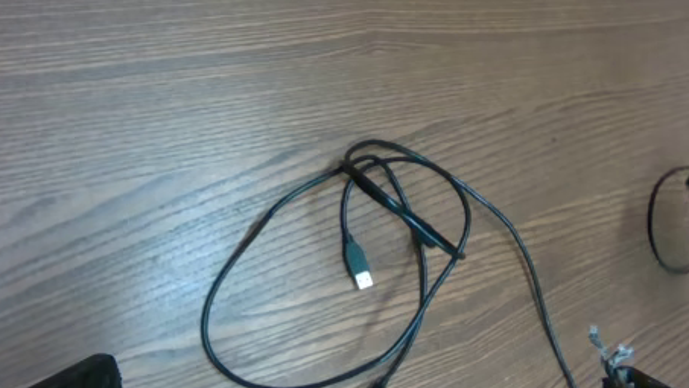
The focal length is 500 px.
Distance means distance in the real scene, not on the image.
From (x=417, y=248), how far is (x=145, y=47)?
0.288 metres

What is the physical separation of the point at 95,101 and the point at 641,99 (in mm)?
639

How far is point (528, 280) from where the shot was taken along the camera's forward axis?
502mm

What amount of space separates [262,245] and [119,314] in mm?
115

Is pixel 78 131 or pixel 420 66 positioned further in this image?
pixel 420 66

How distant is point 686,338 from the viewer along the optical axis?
0.579 m

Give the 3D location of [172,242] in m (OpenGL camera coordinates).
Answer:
(-0.130, -0.037, -0.380)

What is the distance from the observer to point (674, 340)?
570 mm

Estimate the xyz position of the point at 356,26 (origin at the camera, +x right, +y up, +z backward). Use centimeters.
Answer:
(1.2, 16.3, -48.8)

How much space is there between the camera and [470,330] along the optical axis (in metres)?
0.463

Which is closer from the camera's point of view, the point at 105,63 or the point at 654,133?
the point at 105,63

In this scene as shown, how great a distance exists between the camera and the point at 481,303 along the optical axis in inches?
18.69

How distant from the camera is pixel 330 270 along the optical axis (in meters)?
0.423

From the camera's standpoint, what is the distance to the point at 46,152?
36.2cm

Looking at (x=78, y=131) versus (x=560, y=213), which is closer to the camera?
(x=78, y=131)

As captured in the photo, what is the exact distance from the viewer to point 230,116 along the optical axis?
41.9 centimetres

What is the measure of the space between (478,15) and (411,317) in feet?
1.126

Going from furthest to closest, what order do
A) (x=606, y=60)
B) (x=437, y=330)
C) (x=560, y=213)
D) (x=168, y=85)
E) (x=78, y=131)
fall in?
(x=606, y=60), (x=560, y=213), (x=437, y=330), (x=168, y=85), (x=78, y=131)

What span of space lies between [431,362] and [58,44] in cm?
39.8

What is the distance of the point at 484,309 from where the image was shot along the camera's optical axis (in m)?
0.474

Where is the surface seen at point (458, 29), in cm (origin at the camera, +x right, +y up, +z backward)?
(12.5, 17.9, -53.9)

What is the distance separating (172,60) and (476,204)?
31.1 cm

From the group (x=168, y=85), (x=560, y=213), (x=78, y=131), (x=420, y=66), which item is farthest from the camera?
(x=560, y=213)
